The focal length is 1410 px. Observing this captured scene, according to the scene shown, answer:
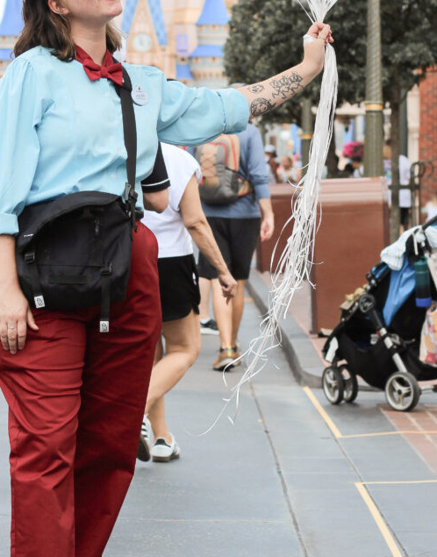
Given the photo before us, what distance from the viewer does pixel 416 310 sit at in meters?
8.06

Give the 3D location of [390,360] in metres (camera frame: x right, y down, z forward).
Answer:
(0.98, 0.47, 8.06)

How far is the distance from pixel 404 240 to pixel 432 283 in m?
0.33

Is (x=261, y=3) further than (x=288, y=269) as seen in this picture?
Yes

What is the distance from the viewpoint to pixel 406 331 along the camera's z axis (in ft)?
26.5

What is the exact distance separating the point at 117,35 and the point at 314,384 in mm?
5345

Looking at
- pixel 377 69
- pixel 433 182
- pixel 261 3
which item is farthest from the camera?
pixel 433 182

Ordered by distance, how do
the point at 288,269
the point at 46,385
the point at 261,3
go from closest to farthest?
the point at 46,385 < the point at 288,269 < the point at 261,3

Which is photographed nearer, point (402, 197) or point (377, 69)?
point (377, 69)

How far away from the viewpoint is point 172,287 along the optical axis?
642 cm

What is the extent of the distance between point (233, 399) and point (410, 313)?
46.9 inches

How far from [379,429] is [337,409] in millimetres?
765

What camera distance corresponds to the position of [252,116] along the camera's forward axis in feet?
13.9

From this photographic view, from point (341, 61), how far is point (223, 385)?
61.5 ft

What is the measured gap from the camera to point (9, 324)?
3767 millimetres

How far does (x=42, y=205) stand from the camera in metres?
3.80

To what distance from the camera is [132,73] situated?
4015 millimetres

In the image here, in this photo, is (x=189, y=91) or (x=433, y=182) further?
(x=433, y=182)

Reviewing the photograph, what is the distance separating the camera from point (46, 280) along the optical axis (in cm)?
376

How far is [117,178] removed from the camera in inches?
152

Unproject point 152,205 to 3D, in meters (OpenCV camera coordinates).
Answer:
(-0.20, -0.22, 4.31)

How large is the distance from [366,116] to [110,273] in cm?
985

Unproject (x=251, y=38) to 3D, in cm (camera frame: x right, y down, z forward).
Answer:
(75, -549, 3207)
